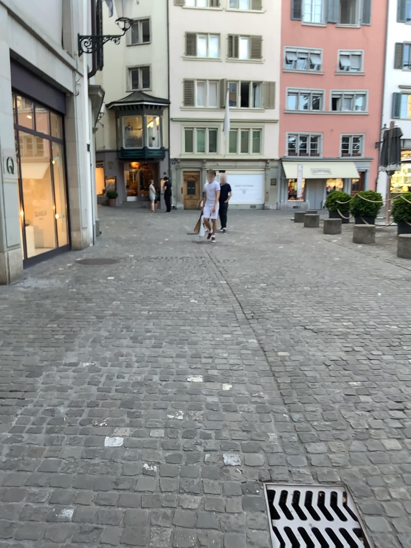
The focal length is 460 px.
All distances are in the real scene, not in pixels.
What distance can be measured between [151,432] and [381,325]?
107 inches

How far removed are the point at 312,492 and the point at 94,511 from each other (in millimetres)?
965

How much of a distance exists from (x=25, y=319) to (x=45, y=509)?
2.80m

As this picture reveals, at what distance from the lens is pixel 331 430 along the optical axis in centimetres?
255

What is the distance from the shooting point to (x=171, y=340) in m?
3.96

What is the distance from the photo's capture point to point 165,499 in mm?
1977

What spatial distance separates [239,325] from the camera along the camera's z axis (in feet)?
14.4

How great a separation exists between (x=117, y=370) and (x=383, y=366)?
1.94 meters

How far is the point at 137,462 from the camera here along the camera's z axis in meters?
2.22

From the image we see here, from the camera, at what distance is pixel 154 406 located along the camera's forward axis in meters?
2.77

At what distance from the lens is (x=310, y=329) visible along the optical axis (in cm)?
426

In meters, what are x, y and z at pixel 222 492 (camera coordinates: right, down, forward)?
(0.08, 1.00, 2.04)

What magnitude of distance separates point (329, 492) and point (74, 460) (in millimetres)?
1201

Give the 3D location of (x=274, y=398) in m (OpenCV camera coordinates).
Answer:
(0.44, 0.83, 2.93)

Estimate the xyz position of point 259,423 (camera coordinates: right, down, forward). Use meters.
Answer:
(0.31, 0.89, 2.62)

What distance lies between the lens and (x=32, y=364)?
3.37m

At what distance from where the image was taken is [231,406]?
2.81 m
